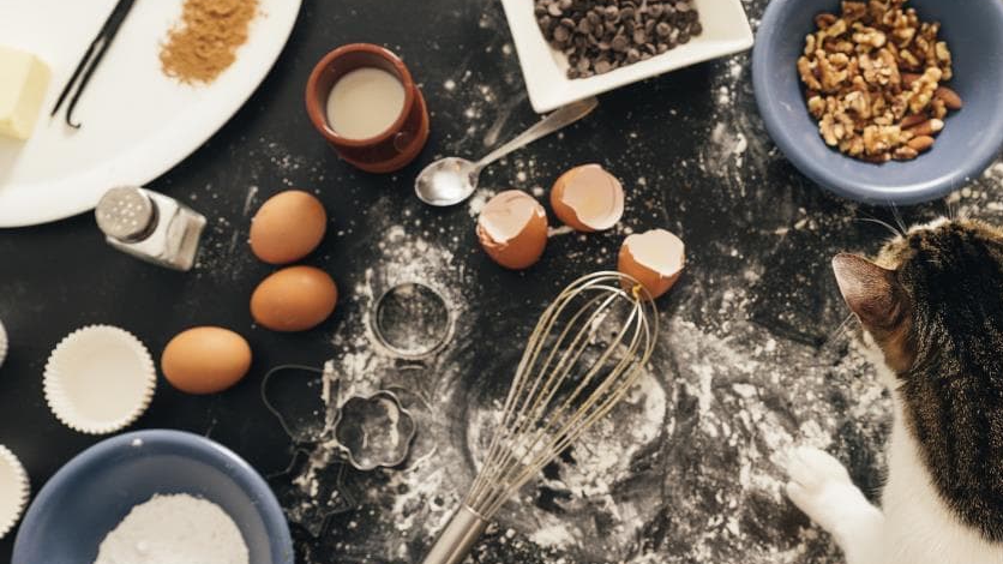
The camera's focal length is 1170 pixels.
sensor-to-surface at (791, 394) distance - 73.9 centimeters
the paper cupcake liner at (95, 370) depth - 73.4 centimeters
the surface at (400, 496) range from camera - 73.6 centimeters
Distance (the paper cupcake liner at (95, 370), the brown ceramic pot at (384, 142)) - 23.5 centimeters
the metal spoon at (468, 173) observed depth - 74.8 centimeters
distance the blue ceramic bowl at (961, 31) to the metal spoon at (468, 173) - 31.9 centimeters
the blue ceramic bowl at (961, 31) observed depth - 71.7 centimeters
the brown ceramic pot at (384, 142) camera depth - 70.5 centimeters
